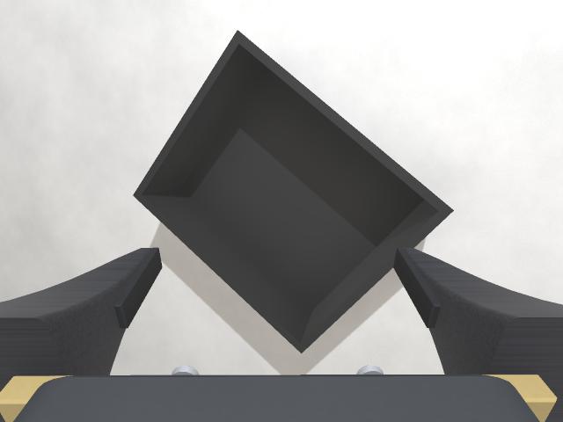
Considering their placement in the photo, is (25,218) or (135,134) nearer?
(135,134)

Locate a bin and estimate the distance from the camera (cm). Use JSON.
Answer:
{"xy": [284, 195], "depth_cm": 25.8}

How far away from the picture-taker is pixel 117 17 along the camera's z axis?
27.4 centimetres

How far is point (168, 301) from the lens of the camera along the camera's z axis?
31.1cm

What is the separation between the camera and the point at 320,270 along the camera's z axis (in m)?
0.261

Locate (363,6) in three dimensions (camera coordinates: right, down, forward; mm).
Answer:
(57, -142, 222)

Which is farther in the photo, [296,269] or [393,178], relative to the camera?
[296,269]

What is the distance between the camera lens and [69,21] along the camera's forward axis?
0.288 metres

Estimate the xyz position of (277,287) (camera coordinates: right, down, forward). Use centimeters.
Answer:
(-0.3, 6.2, 25.9)

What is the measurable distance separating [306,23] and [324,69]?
0.117 feet

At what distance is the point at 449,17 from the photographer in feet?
0.688

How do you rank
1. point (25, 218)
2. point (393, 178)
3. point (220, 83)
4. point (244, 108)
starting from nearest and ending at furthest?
point (220, 83) → point (393, 178) → point (244, 108) → point (25, 218)

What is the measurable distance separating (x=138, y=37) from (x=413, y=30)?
220 mm

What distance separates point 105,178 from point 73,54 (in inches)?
4.56

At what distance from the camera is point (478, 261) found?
23.0 centimetres

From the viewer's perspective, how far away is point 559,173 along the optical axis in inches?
8.20

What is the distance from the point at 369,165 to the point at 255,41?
5.09 inches

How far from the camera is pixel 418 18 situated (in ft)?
0.704
